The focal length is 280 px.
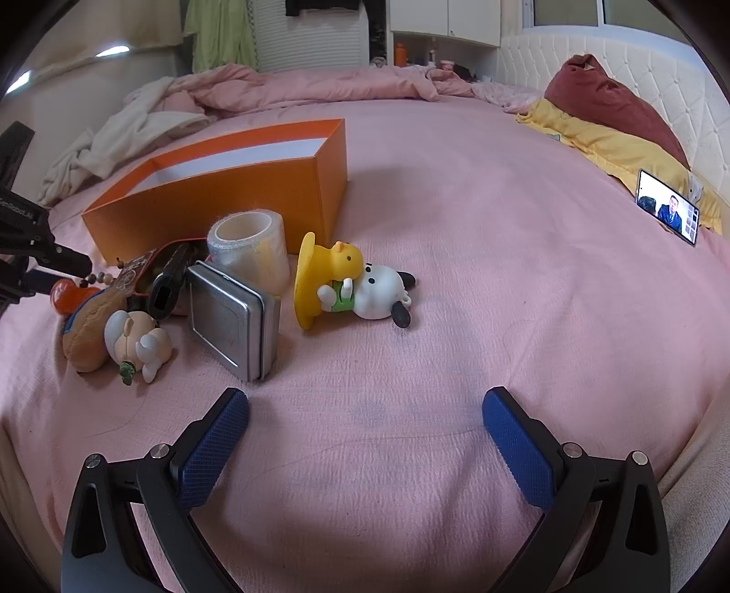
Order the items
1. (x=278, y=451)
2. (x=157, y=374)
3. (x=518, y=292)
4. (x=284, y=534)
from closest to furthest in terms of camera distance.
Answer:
1. (x=284, y=534)
2. (x=278, y=451)
3. (x=157, y=374)
4. (x=518, y=292)

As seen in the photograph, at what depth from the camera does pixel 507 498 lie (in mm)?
75

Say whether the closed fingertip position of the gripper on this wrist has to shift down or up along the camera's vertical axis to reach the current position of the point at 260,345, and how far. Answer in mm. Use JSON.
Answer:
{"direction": "up", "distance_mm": 20}

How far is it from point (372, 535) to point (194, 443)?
67 millimetres

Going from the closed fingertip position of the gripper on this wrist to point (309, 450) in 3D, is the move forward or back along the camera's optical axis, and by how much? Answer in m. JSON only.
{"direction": "back", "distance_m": 0.033}

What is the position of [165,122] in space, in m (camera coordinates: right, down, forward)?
(-0.679, -0.638, 0.613)

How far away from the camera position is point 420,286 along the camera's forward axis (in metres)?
0.155

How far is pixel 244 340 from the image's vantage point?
0.354 feet

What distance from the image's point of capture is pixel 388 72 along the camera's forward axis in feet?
2.677

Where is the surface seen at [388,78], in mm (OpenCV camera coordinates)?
(101, -869, 787)

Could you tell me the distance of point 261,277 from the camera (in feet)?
0.478

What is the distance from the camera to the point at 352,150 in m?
0.347

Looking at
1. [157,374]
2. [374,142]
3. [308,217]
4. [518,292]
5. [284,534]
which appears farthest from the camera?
[374,142]

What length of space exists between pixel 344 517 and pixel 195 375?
0.099m

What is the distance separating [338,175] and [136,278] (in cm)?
17.5

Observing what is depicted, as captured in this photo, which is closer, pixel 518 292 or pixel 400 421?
pixel 400 421

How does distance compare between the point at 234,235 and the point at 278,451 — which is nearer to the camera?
the point at 278,451

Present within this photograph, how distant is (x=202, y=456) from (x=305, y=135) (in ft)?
0.951

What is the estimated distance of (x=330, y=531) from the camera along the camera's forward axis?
0.074 meters

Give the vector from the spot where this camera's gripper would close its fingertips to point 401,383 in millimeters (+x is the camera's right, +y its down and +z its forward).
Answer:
(16, -3, -14)

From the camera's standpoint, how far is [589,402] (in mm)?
95

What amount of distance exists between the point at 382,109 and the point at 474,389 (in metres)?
0.774

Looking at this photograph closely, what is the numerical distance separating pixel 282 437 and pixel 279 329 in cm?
5.8

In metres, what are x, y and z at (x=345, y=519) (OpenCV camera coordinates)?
(-0.006, 0.075, 0.077)

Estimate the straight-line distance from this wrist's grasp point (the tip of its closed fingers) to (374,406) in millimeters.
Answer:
21

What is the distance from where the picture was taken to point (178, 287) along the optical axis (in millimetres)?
122

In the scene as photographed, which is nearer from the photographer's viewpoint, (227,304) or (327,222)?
(227,304)
